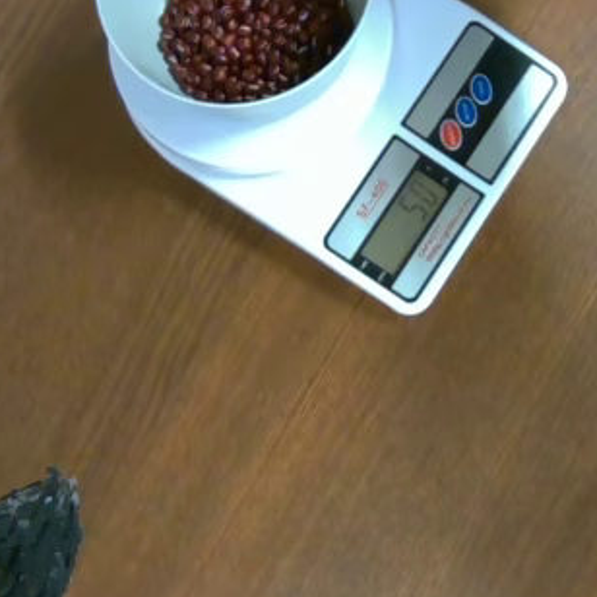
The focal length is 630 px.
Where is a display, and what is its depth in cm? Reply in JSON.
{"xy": [411, 212], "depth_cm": 31.9}
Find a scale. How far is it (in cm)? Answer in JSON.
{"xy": [408, 144], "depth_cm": 32.0}
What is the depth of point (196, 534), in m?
0.323
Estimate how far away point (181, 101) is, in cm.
25.9
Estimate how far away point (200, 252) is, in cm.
34.0
